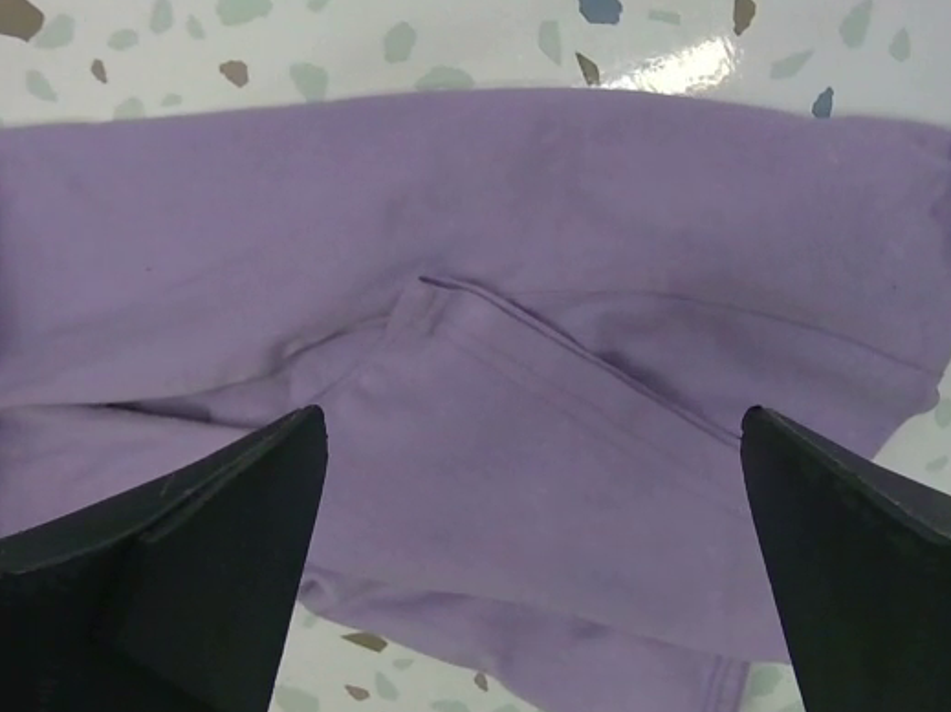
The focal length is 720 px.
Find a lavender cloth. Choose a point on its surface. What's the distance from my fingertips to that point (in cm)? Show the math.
Where the fingertips would meet: pixel (531, 427), depth ≈ 14.9 cm
Lavender cloth: pixel (534, 297), depth ≈ 26.0 cm
Ahead = object depth - fingertip depth = 26.0 - 14.9 = 11.1 cm
Right of the fingertips ≈ 0.0 cm
Down from the fingertips ≈ -3.3 cm
Total distance = √(ahead² + right² + down²) = √(11.1² + 0.0² + (-3.3)²) = 11.6 cm
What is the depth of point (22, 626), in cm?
6.2
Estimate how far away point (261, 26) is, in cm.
25.1
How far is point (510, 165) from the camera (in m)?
0.25
